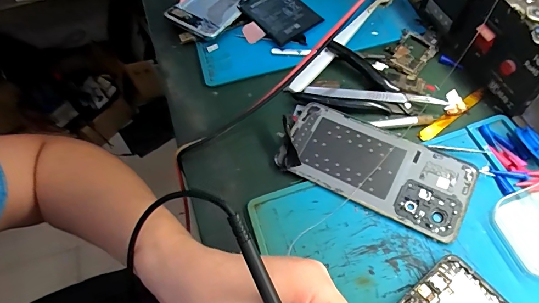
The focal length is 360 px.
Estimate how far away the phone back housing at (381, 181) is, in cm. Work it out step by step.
Edge pixels: (288, 134), (467, 206)
Actual size ≈ 16.3 cm
Apparent size = √((467 − 288)² + (206 − 134)²) = 193 px
Distance from the camera = focal length × actual size / apparent size = 360 × 16.3 / 193 = 30.4 cm
